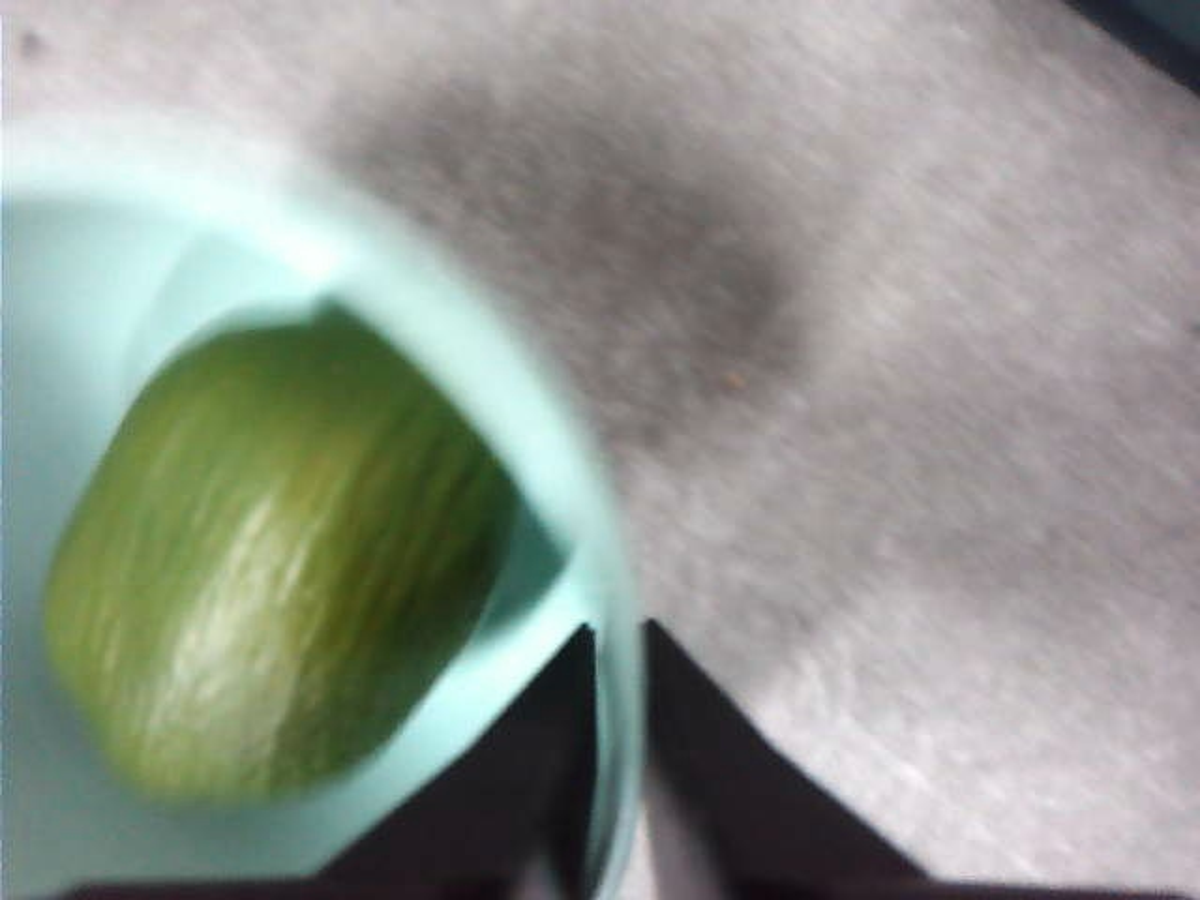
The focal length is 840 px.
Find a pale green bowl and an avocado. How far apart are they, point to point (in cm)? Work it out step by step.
Pale green bowl: at (147, 233), depth ≈ 13.3 cm
Avocado: at (285, 542), depth ≈ 10.5 cm
Offset across the image ≈ 5.6 cm
Depth offset = 13.3 - 10.5 = 2.8 cm
Total distance = sqrt(offset across the image^2 + depth offset^2) = sqrt(5.6^2 + 2.8^2) = 6.3 cm
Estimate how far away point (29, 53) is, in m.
0.152
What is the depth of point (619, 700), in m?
0.125
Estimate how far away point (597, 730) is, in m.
0.109
